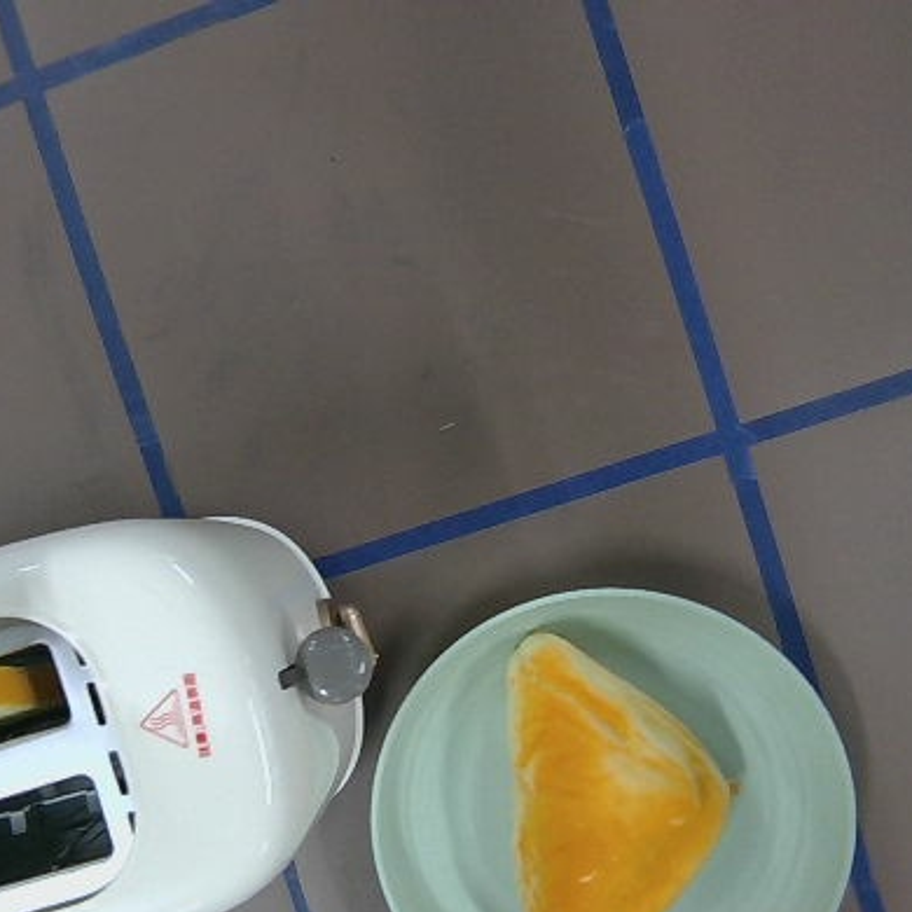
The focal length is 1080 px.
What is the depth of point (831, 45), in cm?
44.4
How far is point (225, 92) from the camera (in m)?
0.466
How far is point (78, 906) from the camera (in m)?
0.326
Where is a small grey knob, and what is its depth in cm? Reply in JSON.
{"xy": [333, 660], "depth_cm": 33.8}
